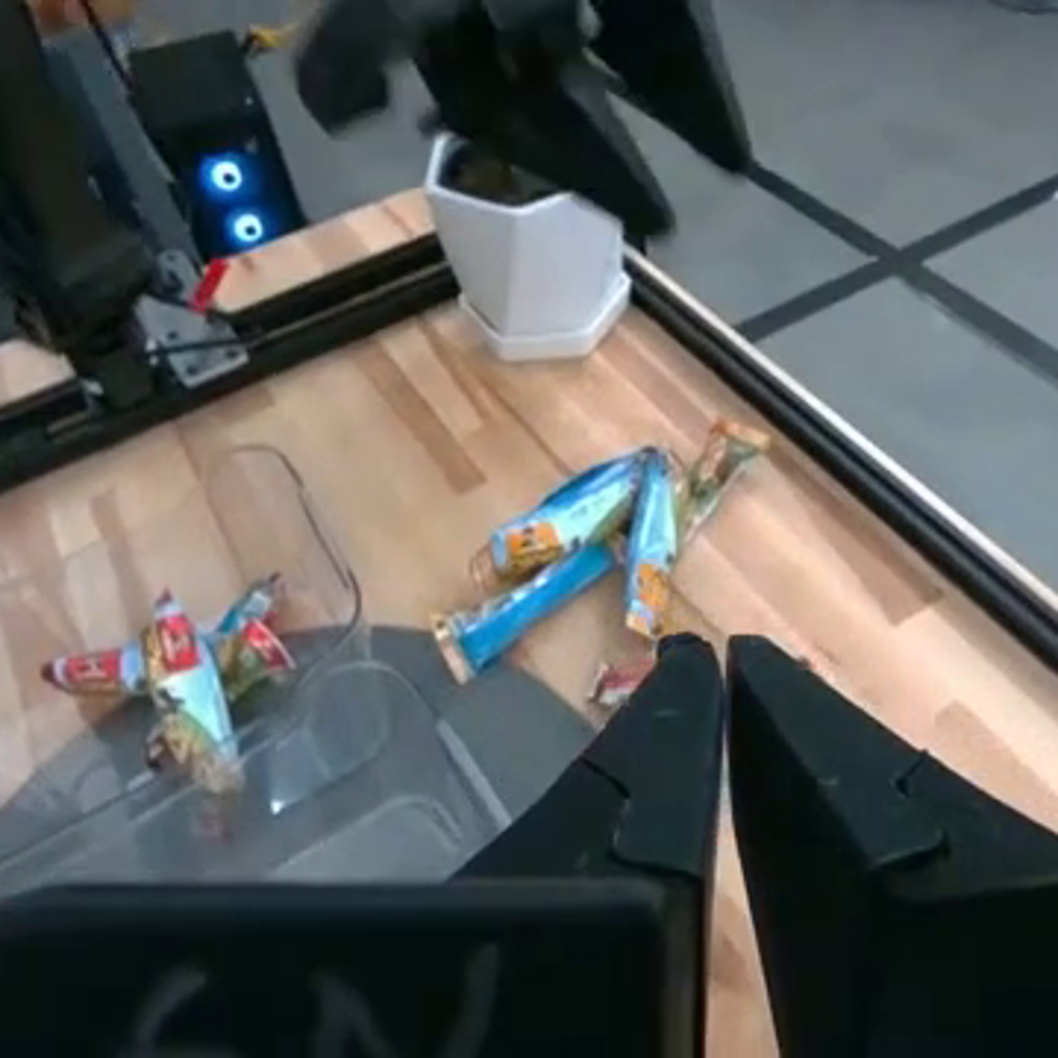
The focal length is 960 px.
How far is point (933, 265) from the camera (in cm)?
218.2
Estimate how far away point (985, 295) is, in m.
2.10
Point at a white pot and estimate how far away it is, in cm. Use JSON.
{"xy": [539, 254], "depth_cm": 64.6}
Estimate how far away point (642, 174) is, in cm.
28.5
